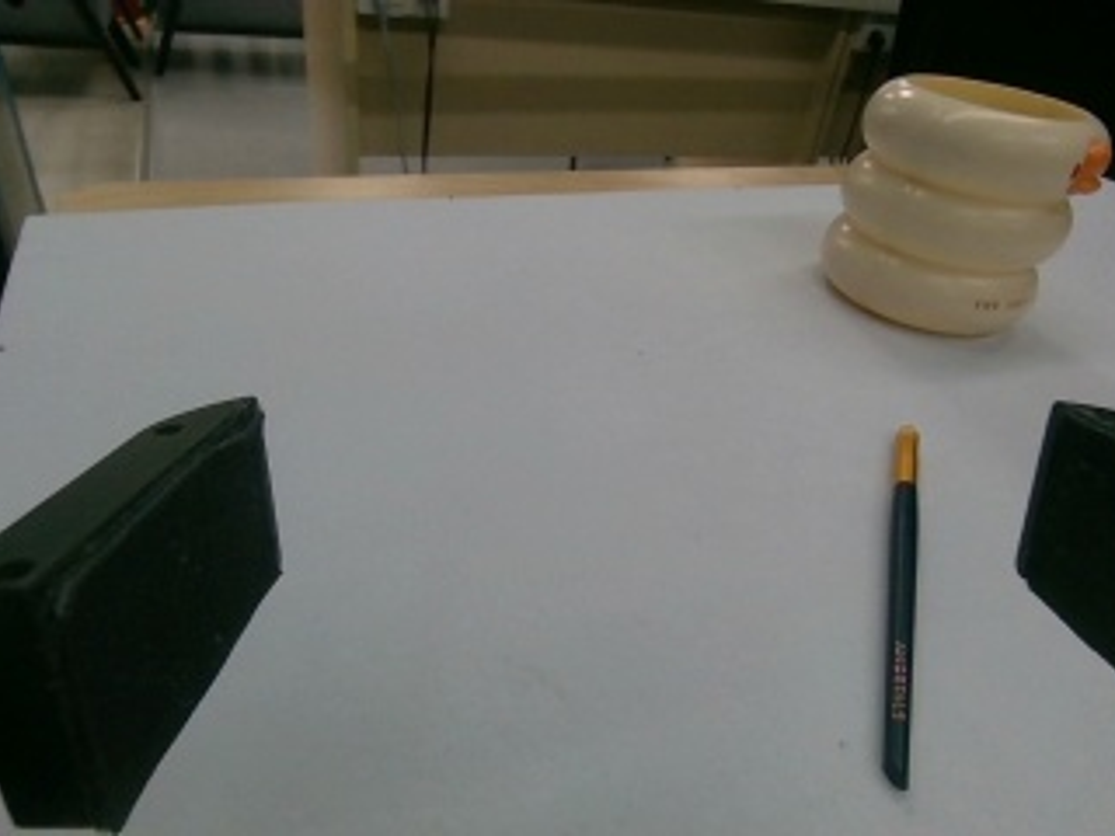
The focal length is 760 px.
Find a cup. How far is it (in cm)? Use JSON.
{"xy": [970, 168], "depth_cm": 31.3}
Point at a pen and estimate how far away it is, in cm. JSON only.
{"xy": [904, 496], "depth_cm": 24.5}
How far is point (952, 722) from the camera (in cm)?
18.4
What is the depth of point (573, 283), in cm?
35.8
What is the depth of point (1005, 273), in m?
0.339
